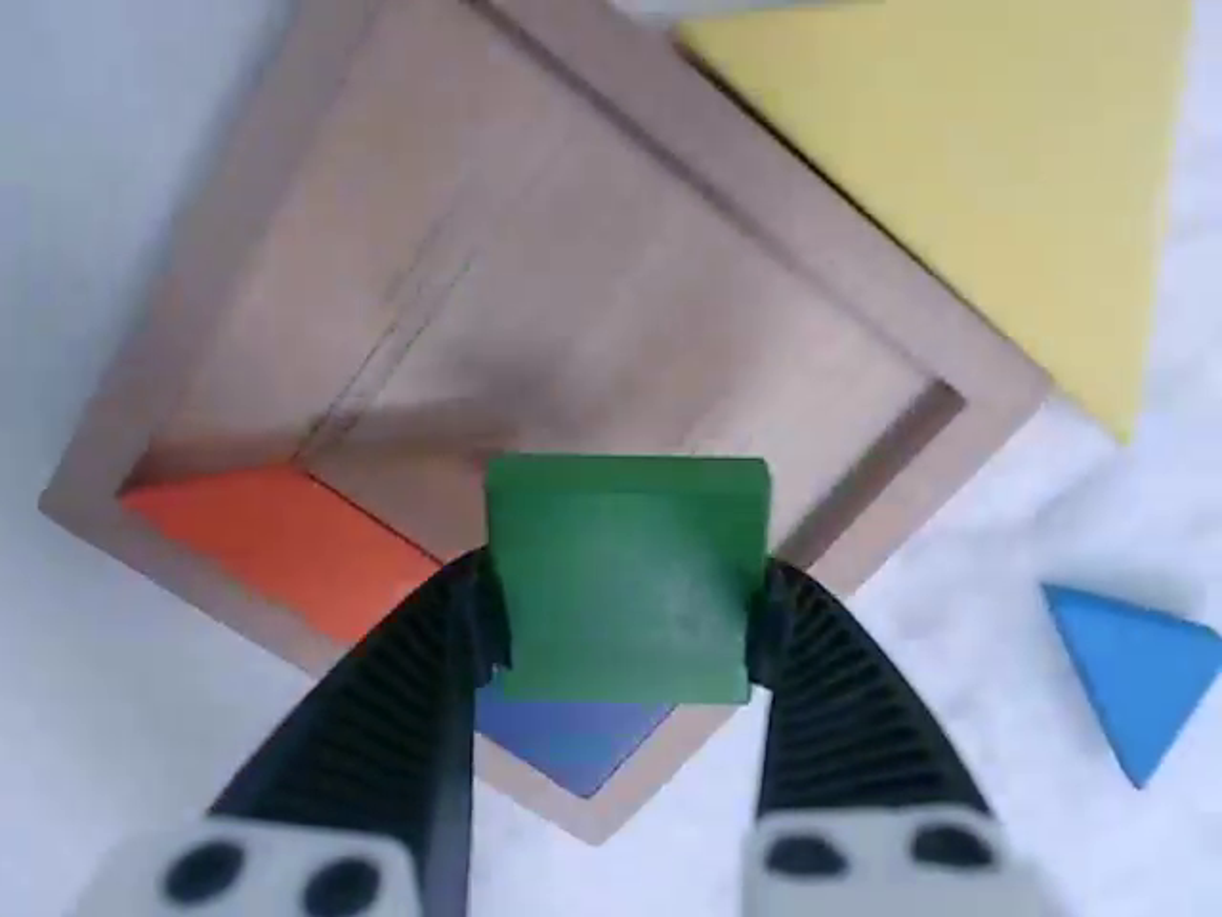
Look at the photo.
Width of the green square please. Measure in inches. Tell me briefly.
1.5 inches
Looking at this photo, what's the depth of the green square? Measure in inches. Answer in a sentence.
It's about 4.7 inches away.
